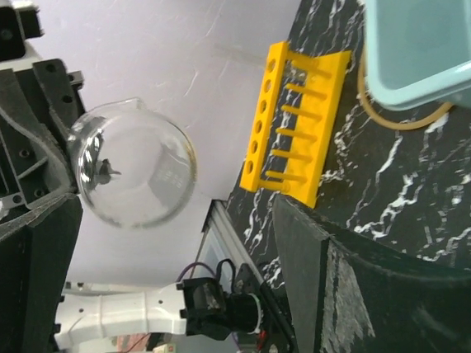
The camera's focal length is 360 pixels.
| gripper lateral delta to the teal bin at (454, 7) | 0.246m right. |
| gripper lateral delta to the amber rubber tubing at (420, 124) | 0.258m right. |
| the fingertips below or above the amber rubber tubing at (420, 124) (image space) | Below. |
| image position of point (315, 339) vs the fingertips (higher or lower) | Lower. |
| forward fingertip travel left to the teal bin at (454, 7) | 0.224m. |
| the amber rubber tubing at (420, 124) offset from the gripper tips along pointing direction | 0.192m. |
